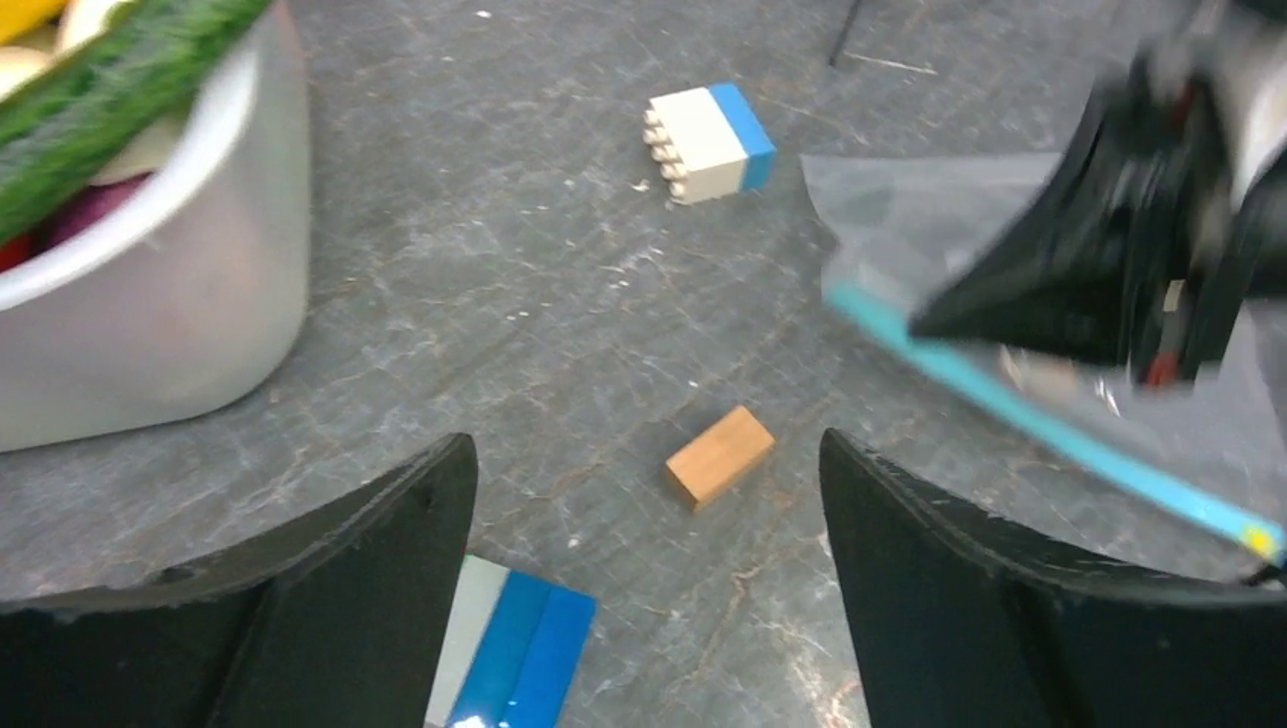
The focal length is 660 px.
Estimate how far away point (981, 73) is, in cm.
49.4
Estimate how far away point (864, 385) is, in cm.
36.5
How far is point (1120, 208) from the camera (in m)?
0.197
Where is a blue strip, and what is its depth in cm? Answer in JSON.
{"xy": [547, 674], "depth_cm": 26.1}
